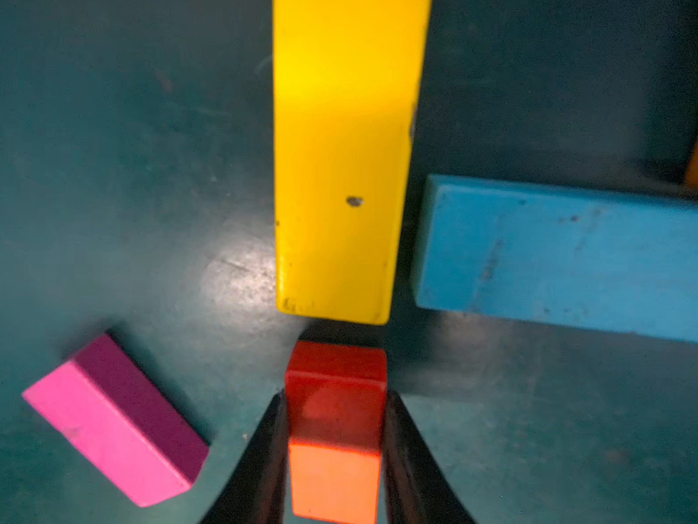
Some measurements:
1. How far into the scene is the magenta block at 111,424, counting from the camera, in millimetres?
98
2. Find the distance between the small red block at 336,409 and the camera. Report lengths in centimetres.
9.0
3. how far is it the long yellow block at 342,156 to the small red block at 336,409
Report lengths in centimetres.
6.7
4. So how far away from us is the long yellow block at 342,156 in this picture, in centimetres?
6.7
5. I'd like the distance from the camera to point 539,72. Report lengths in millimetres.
72
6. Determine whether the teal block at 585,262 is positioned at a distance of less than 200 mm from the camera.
Yes.
